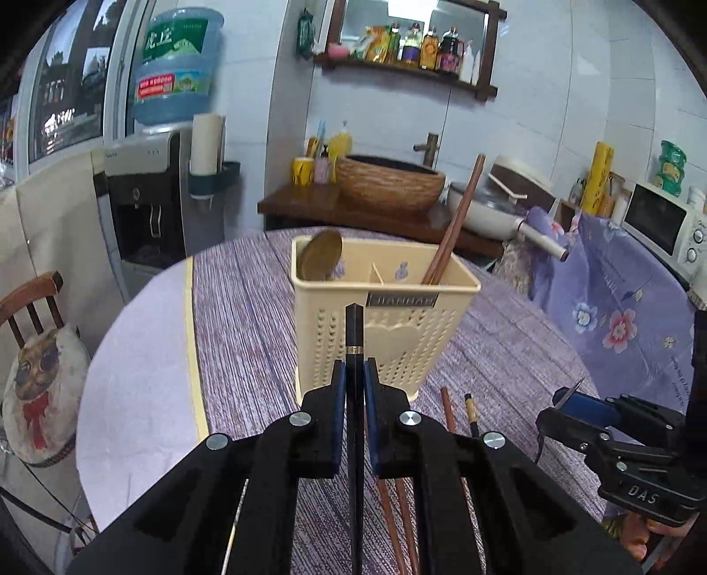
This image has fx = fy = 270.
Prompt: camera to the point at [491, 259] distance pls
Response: 80.6 cm

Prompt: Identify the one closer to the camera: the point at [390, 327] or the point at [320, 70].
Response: the point at [390, 327]

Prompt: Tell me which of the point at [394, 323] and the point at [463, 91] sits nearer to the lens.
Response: the point at [394, 323]

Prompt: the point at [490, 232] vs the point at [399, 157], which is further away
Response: the point at [399, 157]

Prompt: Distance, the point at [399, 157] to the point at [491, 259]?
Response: 60.0 cm

